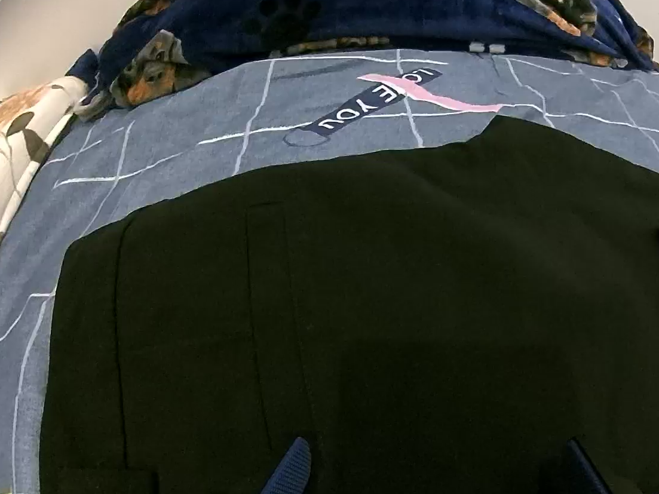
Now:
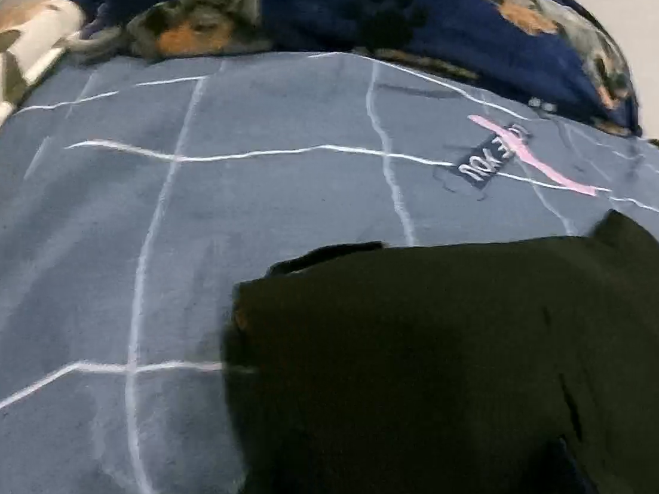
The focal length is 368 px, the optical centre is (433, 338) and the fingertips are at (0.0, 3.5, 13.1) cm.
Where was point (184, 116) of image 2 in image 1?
[121, 150]
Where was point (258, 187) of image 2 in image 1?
[145, 185]
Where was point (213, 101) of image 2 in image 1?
[140, 134]
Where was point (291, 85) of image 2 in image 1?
[196, 103]
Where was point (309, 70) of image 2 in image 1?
[211, 87]
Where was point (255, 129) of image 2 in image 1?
[163, 145]
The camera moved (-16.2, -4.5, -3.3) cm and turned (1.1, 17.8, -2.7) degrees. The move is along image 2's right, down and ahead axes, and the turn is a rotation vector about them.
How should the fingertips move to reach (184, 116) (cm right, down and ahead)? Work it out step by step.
Same point in image 1: (121, 150)
Lens distortion: too large to triangulate
Depth ~ 14.3 cm
Right of the camera ~ -14.1 cm
Down from the camera ~ -12.5 cm
From the fingertips = (right, down, depth) - fingertips = (-14.1, -12.5, 14.3) - (0.0, 3.5, 13.1) = (-14.1, -16.0, 1.2) cm
Between the fingers? no
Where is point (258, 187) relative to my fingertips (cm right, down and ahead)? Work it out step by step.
Same point in image 1: (145, 185)
Lens distortion: too large to triangulate
Depth ~ 15.2 cm
Right of the camera ~ -8.4 cm
Down from the camera ~ -7.2 cm
From the fingertips = (right, down, depth) - fingertips = (-8.4, -7.2, 15.2) - (0.0, 3.5, 13.1) = (-8.4, -10.7, 2.1) cm
Between the fingers? no
